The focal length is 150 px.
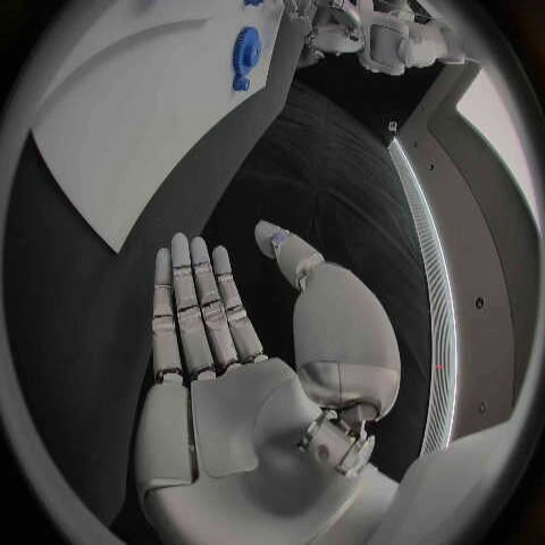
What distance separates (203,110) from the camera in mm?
141

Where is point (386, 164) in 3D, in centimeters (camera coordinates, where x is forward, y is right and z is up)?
(183.1, 193.3, 140.9)

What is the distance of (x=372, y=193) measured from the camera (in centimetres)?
128.5

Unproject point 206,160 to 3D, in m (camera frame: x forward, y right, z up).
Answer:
(0.213, -0.101, 0.144)

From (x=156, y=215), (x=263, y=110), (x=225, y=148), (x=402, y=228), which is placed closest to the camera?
(x=156, y=215)

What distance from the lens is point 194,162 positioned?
18.6 centimetres

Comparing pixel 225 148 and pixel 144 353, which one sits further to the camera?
pixel 225 148

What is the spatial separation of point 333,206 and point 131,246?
3.599ft

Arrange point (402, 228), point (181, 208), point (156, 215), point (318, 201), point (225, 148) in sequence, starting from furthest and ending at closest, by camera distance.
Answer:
point (402, 228), point (318, 201), point (225, 148), point (181, 208), point (156, 215)

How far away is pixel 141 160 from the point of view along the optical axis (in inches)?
3.71

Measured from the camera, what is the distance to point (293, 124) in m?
1.119

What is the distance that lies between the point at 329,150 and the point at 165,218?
1500mm

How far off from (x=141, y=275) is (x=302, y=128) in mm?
1508

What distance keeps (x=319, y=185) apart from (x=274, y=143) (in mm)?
403

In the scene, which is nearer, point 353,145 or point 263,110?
point 263,110

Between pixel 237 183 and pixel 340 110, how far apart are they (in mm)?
2279

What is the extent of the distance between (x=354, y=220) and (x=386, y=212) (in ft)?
2.261

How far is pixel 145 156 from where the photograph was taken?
0.097 m

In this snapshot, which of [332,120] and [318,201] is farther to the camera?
[332,120]

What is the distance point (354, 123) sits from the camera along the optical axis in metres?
1.829

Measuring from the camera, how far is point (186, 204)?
0.691ft

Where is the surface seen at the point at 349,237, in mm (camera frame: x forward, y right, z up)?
(953, 551, 185)

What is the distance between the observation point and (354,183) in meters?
1.188
